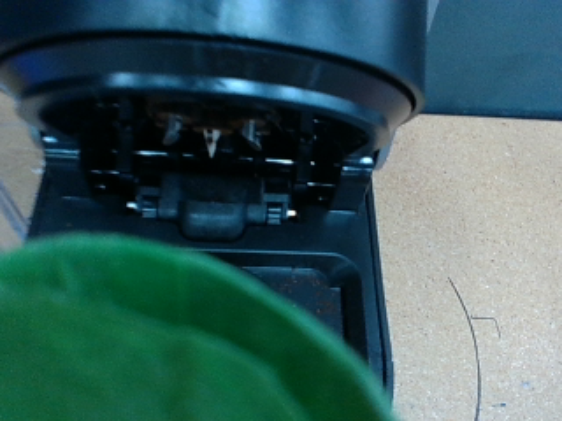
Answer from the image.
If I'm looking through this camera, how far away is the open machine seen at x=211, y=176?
16.5 centimeters
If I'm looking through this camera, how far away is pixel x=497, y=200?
54.5 centimeters
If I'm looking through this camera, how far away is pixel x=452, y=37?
53.6 centimeters
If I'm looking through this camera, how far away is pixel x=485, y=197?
54.6 centimeters
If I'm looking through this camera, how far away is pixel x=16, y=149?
48.2 centimeters
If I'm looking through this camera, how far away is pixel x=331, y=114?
10.9 centimeters
